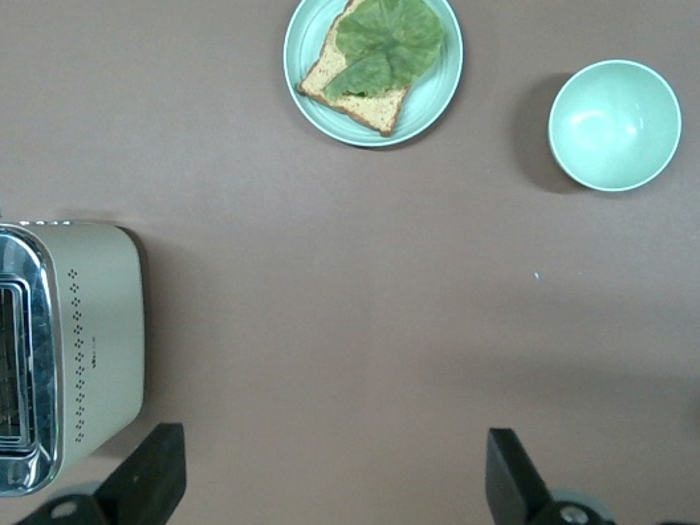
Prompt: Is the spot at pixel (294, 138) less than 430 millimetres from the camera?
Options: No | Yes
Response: No

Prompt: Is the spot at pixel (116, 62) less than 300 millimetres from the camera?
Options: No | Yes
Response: No

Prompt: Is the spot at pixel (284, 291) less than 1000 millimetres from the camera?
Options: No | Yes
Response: Yes

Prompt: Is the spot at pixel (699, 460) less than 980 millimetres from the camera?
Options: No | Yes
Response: Yes

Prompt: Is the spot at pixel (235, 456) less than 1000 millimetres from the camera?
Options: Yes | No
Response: Yes

